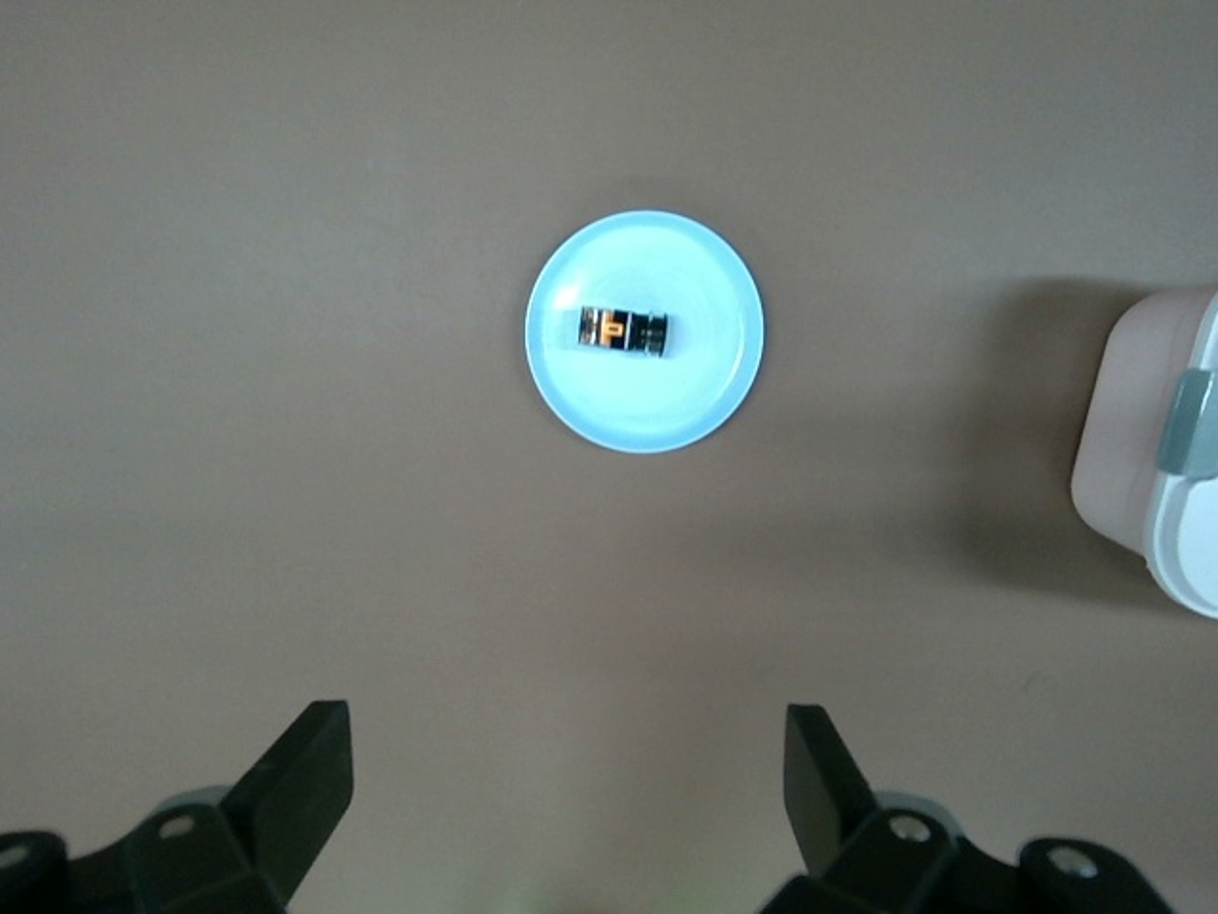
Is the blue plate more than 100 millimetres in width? Yes
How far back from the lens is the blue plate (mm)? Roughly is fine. 576 millimetres
